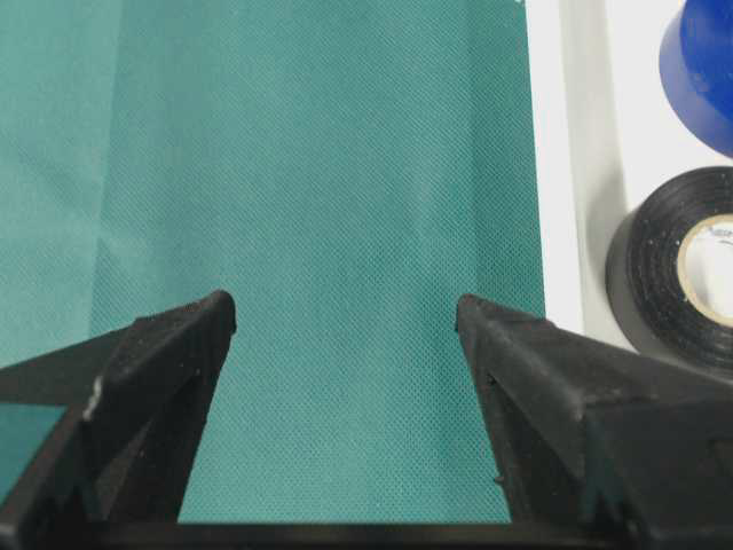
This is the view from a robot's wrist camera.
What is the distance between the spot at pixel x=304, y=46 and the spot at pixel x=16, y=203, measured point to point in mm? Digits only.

119

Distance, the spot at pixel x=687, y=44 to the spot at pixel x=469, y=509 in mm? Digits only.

174

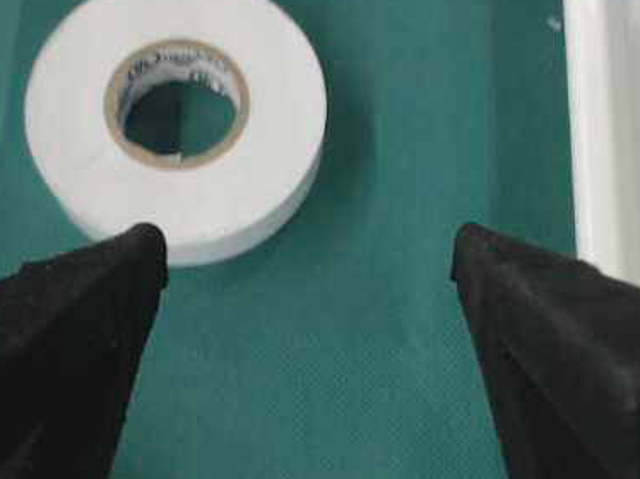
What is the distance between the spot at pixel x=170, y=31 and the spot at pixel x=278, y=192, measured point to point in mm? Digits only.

52

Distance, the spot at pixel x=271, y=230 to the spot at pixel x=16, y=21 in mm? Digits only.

95

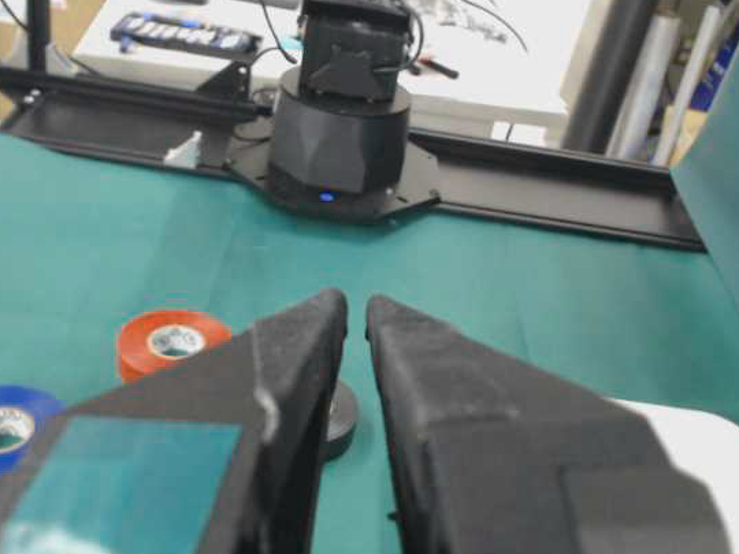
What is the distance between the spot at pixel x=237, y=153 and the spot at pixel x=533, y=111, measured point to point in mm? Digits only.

568

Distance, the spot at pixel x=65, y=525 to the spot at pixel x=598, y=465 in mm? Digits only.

48

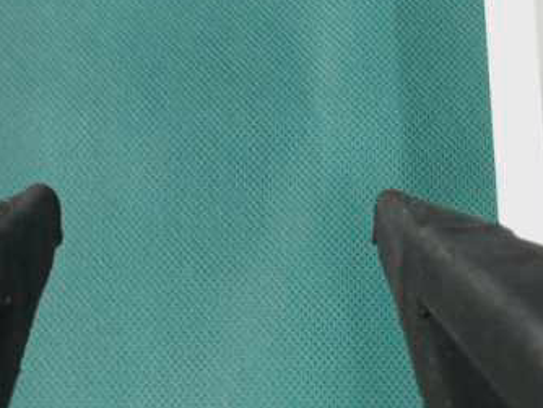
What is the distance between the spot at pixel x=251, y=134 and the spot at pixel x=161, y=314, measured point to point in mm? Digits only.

49

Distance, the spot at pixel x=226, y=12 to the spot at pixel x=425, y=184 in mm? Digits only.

67

